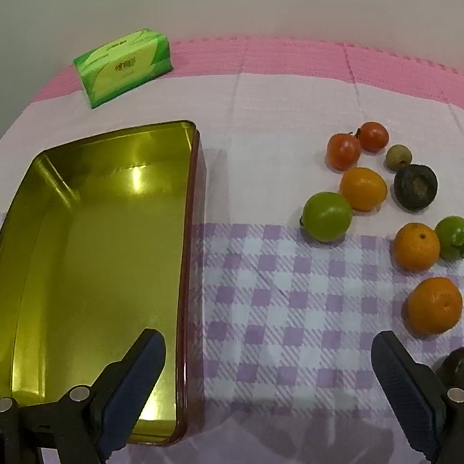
The gold tray has a depth from the camera of 21.5 centimeters.
The width across the green tomato @ (328,215) works out to 3.5 centimeters.
Comparing the green tissue box and the green tomato @ (328,215), the more distant object is the green tissue box.
